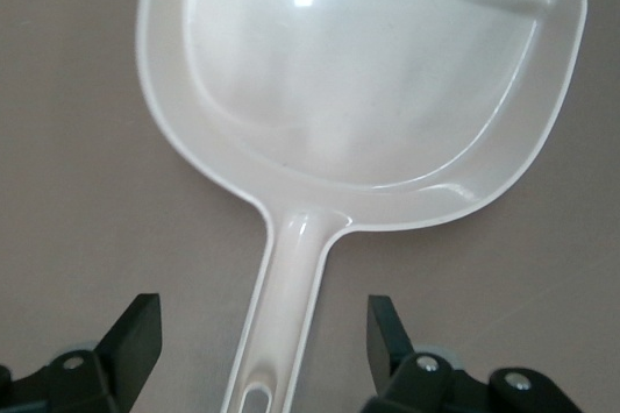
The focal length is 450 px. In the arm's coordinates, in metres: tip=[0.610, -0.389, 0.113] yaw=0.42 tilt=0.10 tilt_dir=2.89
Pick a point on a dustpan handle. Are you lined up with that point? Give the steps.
Dustpan handle: pixel (299, 241)
Spot straight below the gripper: (283, 269)
Offset right in the image ≈ 0.009 m
Offset up in the image ≈ 0.015 m
Image right, in the arm's axes = (cos(yaw), sin(yaw)) = (cos(0.42), sin(0.42)) = (0.913, 0.408)
Image up, in the arm's axes = (-sin(yaw), cos(yaw)) = (-0.408, 0.913)
Move = offset right * image right + offset up * image up = 0.009 * (0.913, 0.408) + 0.015 * (-0.408, 0.913) = (0.002, 0.017) m
New position = tip + move = (0.610, -0.389) + (0.002, 0.017) = (0.612, -0.372) m
Distance to move = sqrt(0.002^2 + 0.017^2) = 0.017 m
Lined up (within 0.02 m)? 0.017 < 0.02, so yes
